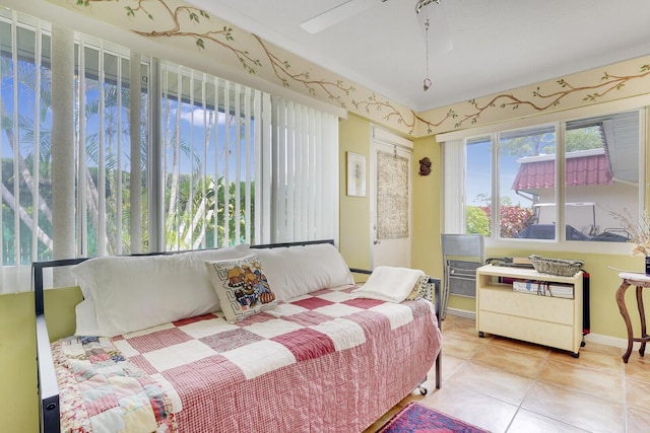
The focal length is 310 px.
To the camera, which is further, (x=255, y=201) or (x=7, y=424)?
(x=255, y=201)

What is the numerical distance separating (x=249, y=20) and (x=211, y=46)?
0.39 metres

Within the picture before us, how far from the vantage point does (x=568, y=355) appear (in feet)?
8.94

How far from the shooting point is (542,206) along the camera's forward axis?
3340 millimetres

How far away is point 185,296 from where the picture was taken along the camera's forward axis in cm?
169

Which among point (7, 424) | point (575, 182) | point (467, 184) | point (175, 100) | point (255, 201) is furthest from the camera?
point (467, 184)

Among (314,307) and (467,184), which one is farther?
(467,184)

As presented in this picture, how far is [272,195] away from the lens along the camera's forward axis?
8.29 ft

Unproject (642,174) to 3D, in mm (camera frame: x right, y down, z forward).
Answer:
(2824, -370, 2797)

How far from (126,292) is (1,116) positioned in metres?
0.96

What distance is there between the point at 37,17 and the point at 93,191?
84 centimetres

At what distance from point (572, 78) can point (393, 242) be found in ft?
7.94

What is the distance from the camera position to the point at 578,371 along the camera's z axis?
7.97 feet

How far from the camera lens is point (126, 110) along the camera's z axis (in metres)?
1.78

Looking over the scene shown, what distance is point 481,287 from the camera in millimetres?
3221

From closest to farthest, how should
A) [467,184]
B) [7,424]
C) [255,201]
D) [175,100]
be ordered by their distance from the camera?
[7,424]
[175,100]
[255,201]
[467,184]

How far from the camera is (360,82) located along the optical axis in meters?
3.29

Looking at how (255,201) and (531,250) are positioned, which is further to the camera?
(531,250)

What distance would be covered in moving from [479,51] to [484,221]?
6.15 feet

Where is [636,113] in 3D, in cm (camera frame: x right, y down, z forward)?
(281, -94, 284)

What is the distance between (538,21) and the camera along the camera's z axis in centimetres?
230

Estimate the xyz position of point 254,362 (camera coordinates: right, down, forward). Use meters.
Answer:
(-0.27, 0.56, 1.21)

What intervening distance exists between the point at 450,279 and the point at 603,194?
67.4 inches
